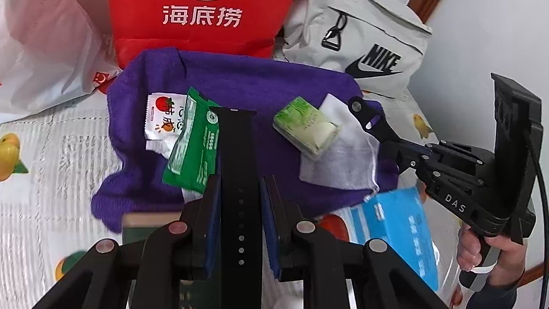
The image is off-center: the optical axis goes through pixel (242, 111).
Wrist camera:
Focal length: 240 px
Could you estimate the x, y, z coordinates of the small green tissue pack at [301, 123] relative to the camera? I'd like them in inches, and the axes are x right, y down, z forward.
(2.9, 0.1, 11.1)

